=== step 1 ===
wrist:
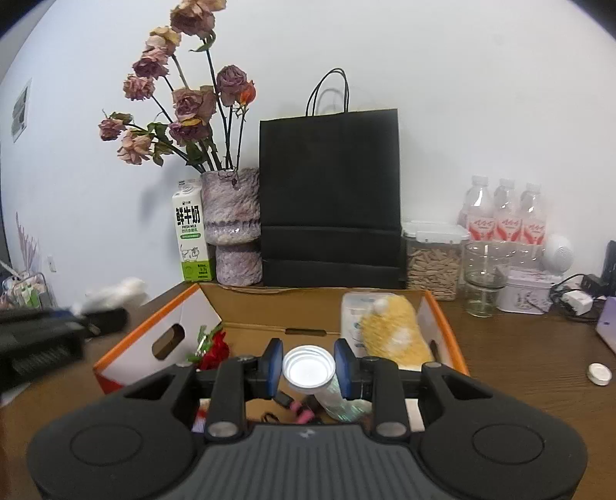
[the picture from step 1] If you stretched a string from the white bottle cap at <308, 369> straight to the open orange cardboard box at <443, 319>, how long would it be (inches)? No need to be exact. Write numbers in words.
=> eight inches
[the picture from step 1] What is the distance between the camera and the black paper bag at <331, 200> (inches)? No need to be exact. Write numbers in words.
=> nineteen inches
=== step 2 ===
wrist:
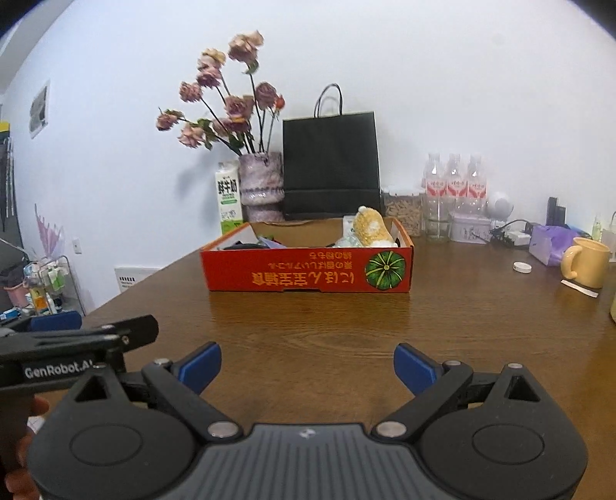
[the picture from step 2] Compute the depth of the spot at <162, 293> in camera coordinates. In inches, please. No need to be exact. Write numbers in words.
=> nineteen inches
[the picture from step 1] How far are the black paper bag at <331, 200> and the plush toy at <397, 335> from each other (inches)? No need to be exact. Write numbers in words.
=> twelve inches
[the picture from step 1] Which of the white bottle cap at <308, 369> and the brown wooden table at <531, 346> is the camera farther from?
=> the brown wooden table
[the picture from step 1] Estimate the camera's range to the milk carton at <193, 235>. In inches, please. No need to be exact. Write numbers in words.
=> twenty-four inches
